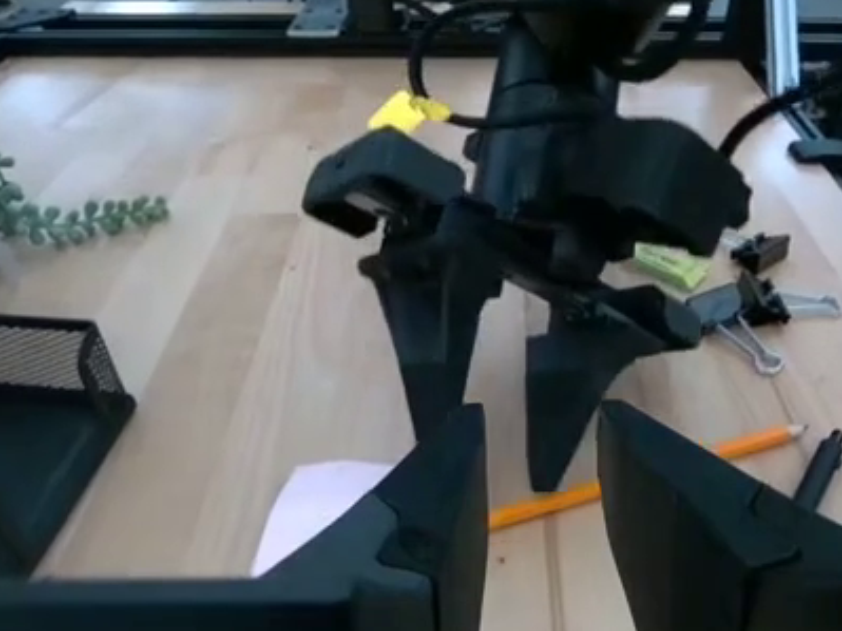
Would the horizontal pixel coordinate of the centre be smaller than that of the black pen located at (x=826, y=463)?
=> yes
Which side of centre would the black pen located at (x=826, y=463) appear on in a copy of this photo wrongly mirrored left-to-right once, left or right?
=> left
